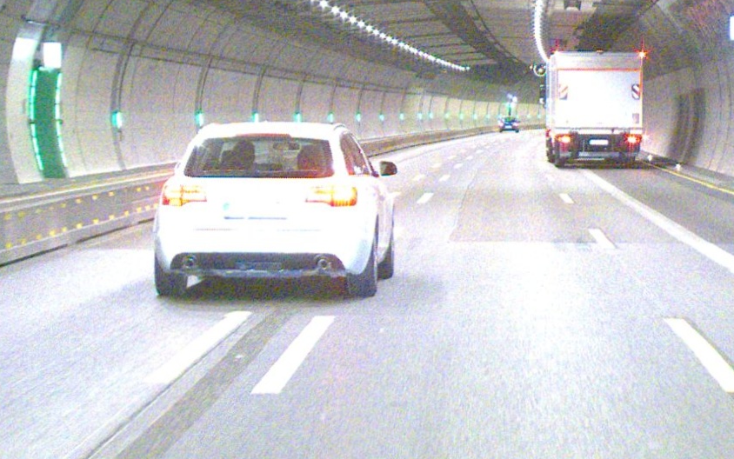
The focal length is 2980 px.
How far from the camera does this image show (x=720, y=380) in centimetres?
1690

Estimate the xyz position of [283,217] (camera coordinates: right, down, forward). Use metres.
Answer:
(-0.64, -0.09, 23.01)

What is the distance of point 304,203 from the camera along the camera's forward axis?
75.5 feet

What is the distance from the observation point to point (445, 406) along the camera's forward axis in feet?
50.3

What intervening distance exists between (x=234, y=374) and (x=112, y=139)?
5420 cm

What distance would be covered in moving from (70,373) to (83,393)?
1302mm

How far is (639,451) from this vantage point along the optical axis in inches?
533

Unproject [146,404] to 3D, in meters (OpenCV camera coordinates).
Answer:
(-1.13, 0.89, 15.44)

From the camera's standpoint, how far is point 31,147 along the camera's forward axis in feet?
198

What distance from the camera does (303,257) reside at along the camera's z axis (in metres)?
22.9

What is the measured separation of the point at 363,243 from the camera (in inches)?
908

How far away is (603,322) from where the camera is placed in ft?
70.9

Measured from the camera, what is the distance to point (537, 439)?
13.9 meters

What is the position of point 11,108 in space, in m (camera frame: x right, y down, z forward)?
(-7.12, -2.42, 60.14)
